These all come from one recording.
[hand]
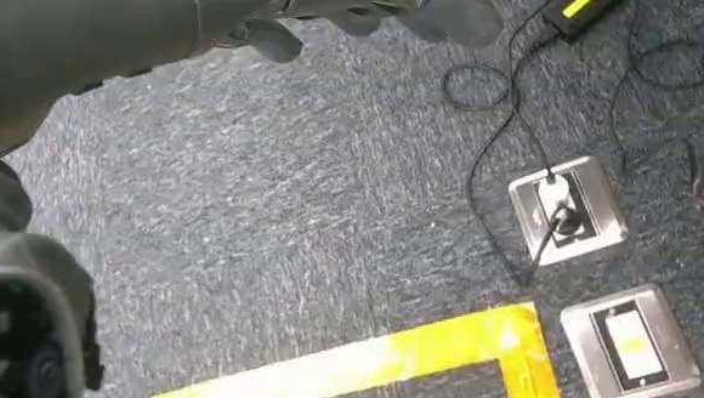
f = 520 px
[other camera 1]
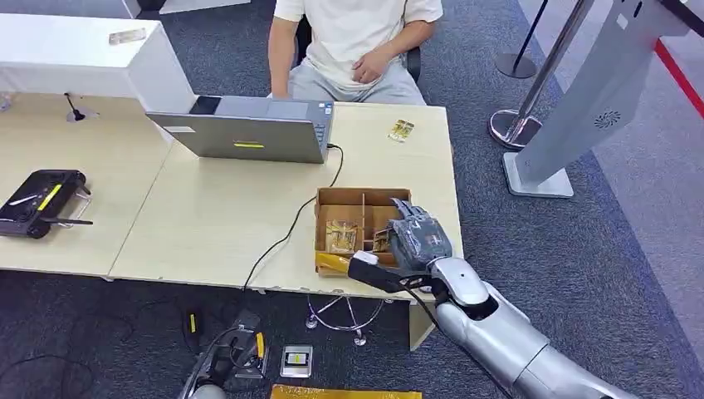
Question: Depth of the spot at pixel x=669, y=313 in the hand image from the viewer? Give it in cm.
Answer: 55.9

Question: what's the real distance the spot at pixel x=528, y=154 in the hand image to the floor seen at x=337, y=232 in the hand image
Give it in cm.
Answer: 28.3

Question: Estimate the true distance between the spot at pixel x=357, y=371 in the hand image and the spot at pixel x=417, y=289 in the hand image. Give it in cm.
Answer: 13.4

